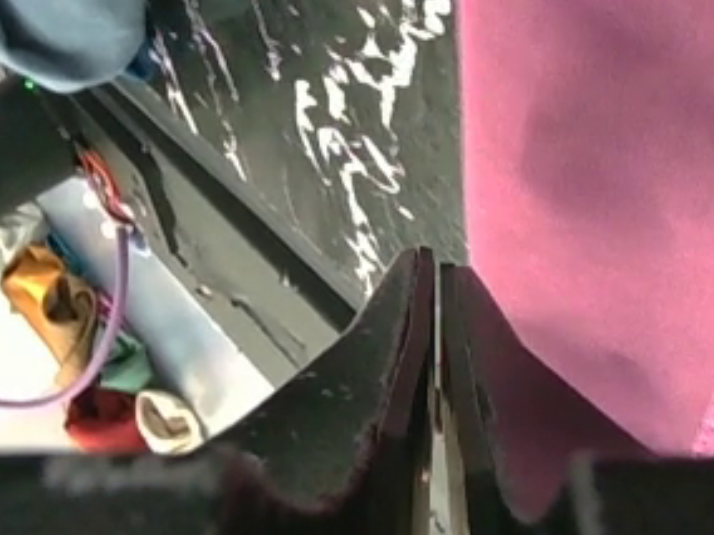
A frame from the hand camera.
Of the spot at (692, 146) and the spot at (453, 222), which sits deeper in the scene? spot at (453, 222)
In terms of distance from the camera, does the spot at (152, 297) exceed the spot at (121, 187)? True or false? True.
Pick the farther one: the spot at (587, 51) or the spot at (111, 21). spot at (111, 21)
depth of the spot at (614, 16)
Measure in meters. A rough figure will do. 0.13
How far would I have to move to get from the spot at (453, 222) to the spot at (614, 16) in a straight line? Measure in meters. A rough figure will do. 0.11
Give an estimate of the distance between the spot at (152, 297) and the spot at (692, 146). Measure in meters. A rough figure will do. 0.58
